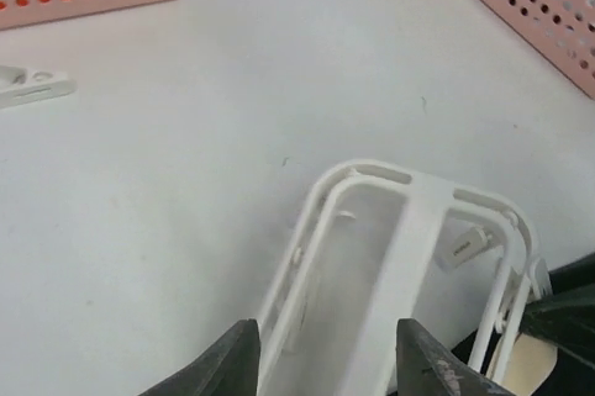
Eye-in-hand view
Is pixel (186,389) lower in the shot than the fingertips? Yes.
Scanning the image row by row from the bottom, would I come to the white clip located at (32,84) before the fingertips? No.
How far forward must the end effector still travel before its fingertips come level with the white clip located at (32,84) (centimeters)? Roughly 24.6 cm ahead of the tips.
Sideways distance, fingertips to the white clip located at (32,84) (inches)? It comes to 8.0 in left.
